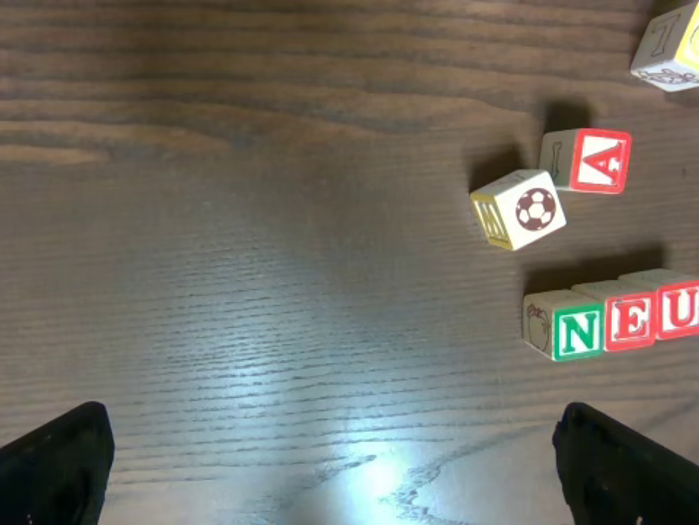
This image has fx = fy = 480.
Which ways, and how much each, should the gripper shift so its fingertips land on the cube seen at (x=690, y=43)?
17.6 centimeters right; 6.8 centimeters up; 18.0 centimeters forward
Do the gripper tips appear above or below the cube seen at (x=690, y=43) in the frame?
below
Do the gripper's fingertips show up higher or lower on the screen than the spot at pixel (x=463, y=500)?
higher
